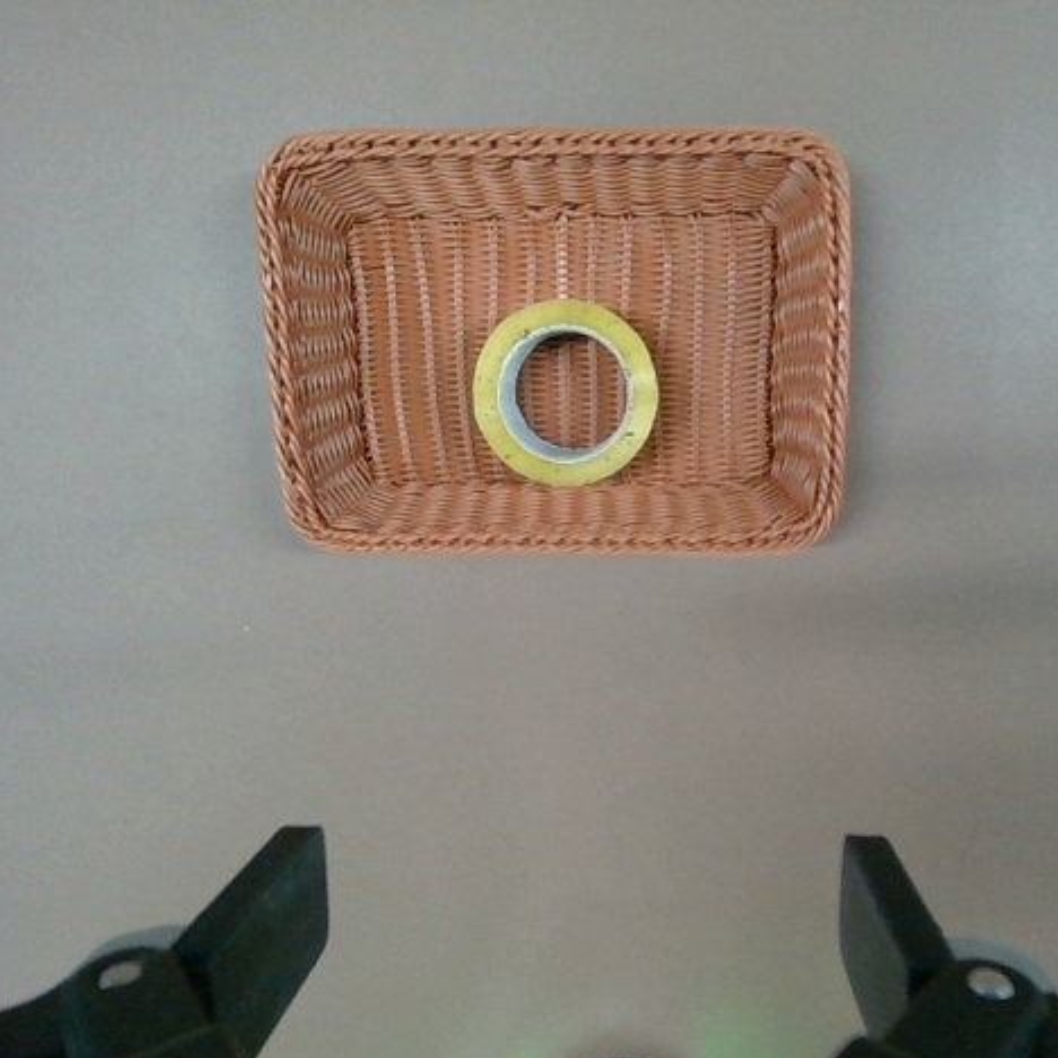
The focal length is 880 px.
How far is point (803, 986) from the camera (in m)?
0.671
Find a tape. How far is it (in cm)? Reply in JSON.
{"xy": [566, 392], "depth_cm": 58.2}
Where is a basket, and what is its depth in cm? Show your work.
Location: (317, 340)
Endpoints: (267, 341), (848, 341)
Apparent size = 848 - 267 = 581 px
Physical size: about 34.5 cm
Depth = focal length * physical size / apparent size = 880 * 34.5 / 581 = 52.3 cm
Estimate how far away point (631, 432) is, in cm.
53.8
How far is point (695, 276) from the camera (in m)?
0.564
